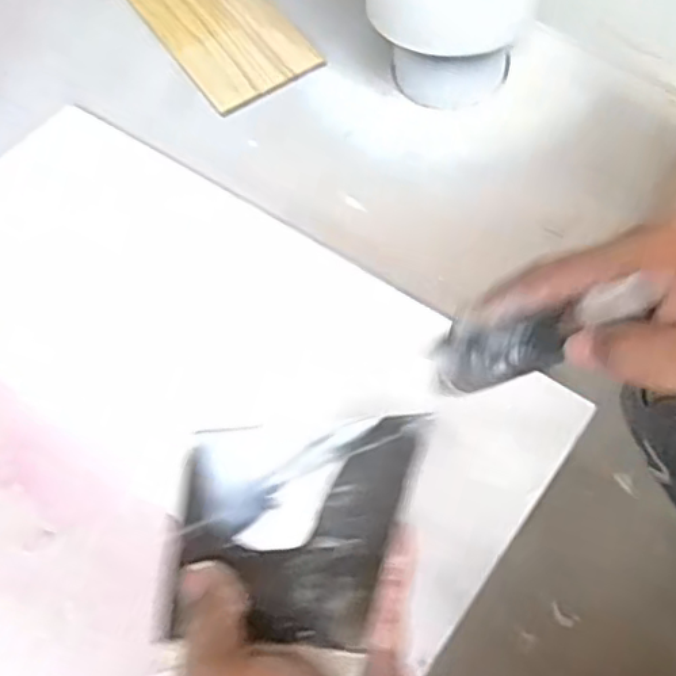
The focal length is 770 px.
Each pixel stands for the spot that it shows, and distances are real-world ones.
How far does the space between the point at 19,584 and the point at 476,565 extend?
0.327 m

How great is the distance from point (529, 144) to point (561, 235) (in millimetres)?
106

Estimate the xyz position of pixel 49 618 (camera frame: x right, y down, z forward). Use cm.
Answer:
(-20.2, 19.7, 56.1)

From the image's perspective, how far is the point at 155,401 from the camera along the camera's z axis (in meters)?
0.613

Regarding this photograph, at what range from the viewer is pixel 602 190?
69.3 centimetres

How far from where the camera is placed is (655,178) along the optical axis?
2.291ft

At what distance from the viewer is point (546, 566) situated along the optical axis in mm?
659

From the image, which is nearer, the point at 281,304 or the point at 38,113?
the point at 281,304

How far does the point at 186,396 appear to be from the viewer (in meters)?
0.616

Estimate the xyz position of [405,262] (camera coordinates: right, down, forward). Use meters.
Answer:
(0.059, -0.066, 0.671)

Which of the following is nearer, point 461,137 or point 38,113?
point 461,137

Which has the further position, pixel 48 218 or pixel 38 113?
pixel 38 113

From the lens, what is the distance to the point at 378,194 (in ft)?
2.316

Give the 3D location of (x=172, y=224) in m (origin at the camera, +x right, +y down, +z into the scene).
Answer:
(-0.146, -0.102, 0.700)

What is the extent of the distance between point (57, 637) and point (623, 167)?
0.606 metres

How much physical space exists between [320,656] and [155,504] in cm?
33.8

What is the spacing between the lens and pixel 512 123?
73.8 centimetres

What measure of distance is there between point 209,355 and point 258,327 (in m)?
0.046

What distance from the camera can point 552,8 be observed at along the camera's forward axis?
102.1 centimetres

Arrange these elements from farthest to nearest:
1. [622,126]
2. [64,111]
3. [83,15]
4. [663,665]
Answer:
[83,15]
[64,111]
[622,126]
[663,665]

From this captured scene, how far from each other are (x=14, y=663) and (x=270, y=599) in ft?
1.160

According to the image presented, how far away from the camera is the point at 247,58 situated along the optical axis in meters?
0.819

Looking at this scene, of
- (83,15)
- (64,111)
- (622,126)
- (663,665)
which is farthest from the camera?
(83,15)
